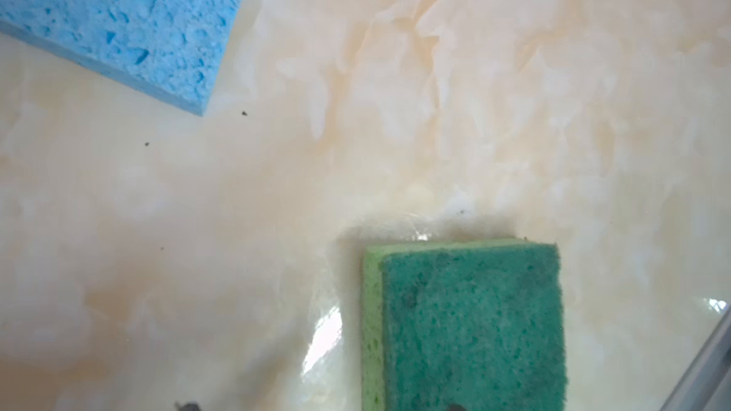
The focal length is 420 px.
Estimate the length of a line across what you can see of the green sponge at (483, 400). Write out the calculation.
Actual size ≈ 7.3 cm
Edges: (362, 403), (564, 399)
Apparent size = √((564 − 362)² + (403 − 399)²) = 202 px
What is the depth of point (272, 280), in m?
0.13
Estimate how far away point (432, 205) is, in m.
0.15
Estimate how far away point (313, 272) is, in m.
0.14
